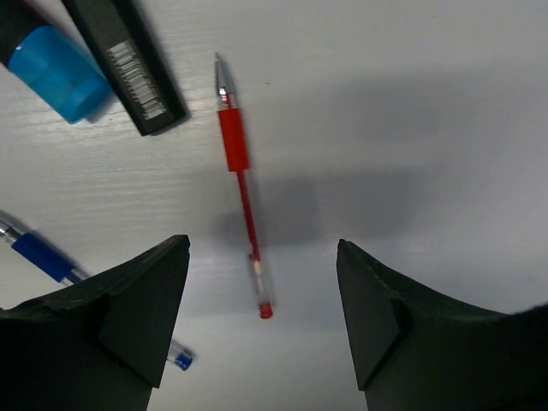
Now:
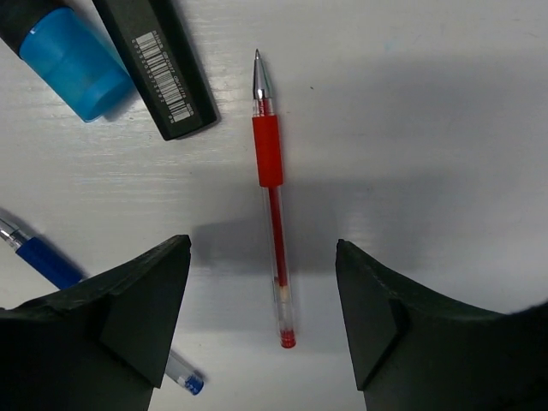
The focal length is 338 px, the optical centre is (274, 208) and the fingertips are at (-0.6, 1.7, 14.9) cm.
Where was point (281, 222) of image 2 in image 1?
[250, 203]
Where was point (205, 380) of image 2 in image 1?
[193, 357]
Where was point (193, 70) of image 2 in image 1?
[163, 73]
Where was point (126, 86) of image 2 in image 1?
[104, 90]
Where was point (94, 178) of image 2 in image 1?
[80, 175]
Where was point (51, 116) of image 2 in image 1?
[38, 122]
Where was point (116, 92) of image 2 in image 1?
[95, 95]
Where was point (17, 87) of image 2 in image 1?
[6, 97]
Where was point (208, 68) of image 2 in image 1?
[176, 71]
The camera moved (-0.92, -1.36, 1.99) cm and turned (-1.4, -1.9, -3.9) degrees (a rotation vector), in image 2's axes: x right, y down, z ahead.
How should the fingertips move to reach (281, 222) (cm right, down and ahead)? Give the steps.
In image 1: (250, 203)
Lens distortion: small
With the camera's turn undone = (250, 203) rotated by (1.4, 1.9, 3.9) degrees = (262, 194)
Shift in y = 194 − 222 = -28 px
Pixels from centre = 194 − 208 = -14 px
Depth = (focal length × move down − pixels from centre × move ahead) ÷ shift = (338 × (-1.36) − (-14) × 1.99) ÷ (-28) = (-459.68 − (-27.86)) ÷ (-28) = -431.82 ÷ (-28) = 15.4 cm
Right of the camera = (x − centre x) × depth ÷ focal length = (281 − 274) × 15.4 ÷ 338 = 0.3 cm
Down from the camera = (y − centre y) × depth ÷ focal length = (222 − 208) × 15.4 ÷ 338 = 0.6 cm
From the fingertips = (right, down, depth) − fingertips = (0.3, 0.6, 15.4) − (-0.6, 1.7, 14.9) = (0.9, -1.1, 0.5) cm
Between the fingers? maybe
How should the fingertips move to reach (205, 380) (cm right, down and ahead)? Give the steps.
In image 1: (193, 357)
Lens distortion: small
With the camera's turn undone = (193, 357) rotated by (1.4, 1.9, 3.9) degrees = (196, 341)
Shift in y = 341 − 380 = -39 px
Pixels from centre = 341 − 208 = 133 px
Depth = (focal length × move down − pixels from centre × move ahead) ÷ shift = (338 × (-1.36) − 133 × 1.99) ÷ (-39) = (-459.68 − 264.67) ÷ (-39) = -724.35 ÷ (-39) = 18.6 cm
Right of the camera = (x − centre x) × depth ÷ focal length = (205 − 274) × 18.6 ÷ 338 = -3.8 cm
Down from the camera = (y − centre y) × depth ÷ focal length = (380 − 208) × 18.6 ÷ 338 = 9.5 cm
From the fingertips = (right, down, depth) − fingertips = (-3.8, 9.5, 18.6) − (-0.6, 1.7, 14.9) = (-3.2, 7.8, 3.7) cm
Between the fingers? no
